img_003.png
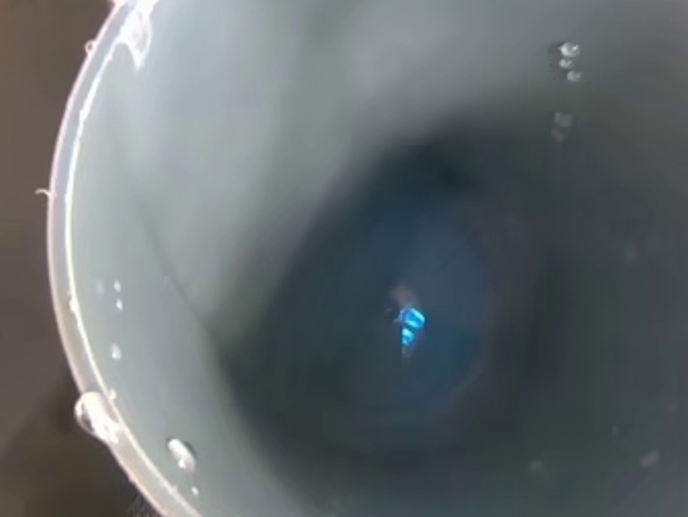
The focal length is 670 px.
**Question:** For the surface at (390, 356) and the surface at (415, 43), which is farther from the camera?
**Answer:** surface at (390, 356)

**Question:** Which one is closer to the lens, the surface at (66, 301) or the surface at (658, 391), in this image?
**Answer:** surface at (66, 301)

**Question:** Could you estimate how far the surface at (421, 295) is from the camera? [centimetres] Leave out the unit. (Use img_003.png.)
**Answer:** 14.2

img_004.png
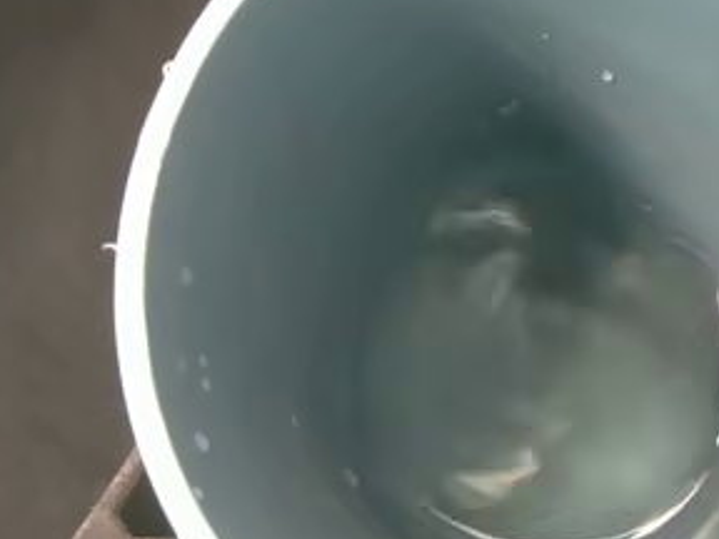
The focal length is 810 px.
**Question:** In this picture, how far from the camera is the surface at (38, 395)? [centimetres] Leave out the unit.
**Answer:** 19.7

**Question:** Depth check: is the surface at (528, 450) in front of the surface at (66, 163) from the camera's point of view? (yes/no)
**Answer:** yes

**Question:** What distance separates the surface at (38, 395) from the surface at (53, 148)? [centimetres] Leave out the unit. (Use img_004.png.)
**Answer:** 6.0

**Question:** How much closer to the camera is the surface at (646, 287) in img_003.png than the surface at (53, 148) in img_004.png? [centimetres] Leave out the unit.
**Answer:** 11.7

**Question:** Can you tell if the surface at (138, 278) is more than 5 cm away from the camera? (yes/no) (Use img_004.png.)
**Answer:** yes

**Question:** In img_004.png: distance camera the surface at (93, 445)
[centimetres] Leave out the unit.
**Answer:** 19.1

